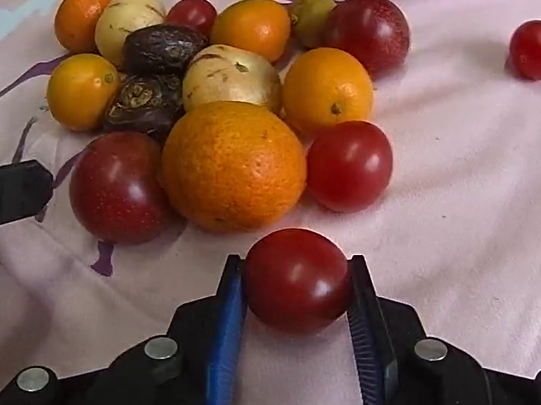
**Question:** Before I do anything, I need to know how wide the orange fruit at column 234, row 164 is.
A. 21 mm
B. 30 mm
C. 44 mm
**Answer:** C

